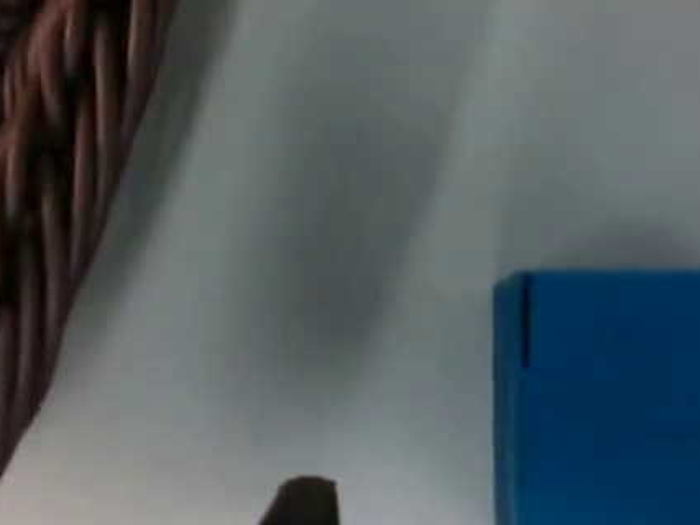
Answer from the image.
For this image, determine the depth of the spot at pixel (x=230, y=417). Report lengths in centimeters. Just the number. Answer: 20.7
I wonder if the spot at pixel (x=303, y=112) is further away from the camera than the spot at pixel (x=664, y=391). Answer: Yes
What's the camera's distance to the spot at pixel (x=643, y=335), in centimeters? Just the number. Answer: 15.6
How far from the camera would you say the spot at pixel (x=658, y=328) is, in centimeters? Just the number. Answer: 15.6
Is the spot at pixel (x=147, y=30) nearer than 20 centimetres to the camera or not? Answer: Yes
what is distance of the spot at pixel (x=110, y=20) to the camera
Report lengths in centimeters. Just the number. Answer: 15.6
